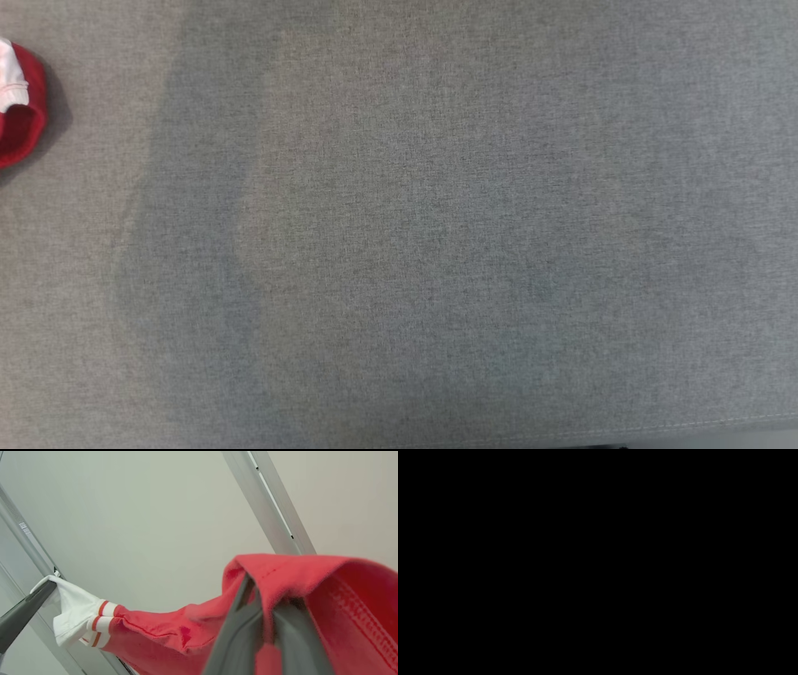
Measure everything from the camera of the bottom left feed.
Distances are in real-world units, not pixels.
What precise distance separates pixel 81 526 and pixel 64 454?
8.73 inches

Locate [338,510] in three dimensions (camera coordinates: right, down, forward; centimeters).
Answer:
(21.3, -8.0, 39.2)

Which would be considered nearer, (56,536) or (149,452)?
(149,452)

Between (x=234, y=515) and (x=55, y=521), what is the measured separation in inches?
30.09

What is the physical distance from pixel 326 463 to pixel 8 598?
3.734 feet

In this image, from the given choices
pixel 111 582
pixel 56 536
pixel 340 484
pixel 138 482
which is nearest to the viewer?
pixel 340 484

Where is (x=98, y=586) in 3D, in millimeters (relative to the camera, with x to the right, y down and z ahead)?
(-342, 80, 1072)

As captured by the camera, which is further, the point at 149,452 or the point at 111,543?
the point at 111,543

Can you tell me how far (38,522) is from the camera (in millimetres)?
1150

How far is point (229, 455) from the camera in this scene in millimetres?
485

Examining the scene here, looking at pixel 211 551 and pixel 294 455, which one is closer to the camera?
pixel 294 455

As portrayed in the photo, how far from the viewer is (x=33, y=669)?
40.72 inches

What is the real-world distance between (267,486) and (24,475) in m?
0.944

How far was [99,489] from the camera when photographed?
80.5 centimetres

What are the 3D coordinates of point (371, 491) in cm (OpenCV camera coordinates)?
(24.1, -10.1, 34.8)

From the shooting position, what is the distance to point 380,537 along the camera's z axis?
0.366m

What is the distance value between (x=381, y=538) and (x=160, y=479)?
1.517ft

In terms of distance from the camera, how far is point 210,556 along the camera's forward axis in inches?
25.06

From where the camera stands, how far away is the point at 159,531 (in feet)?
2.346

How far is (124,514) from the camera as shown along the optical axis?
780 millimetres

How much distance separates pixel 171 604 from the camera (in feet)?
2.714

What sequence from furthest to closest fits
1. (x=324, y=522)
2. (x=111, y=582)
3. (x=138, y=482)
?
(x=111, y=582)
(x=138, y=482)
(x=324, y=522)

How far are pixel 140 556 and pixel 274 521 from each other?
44.7 cm
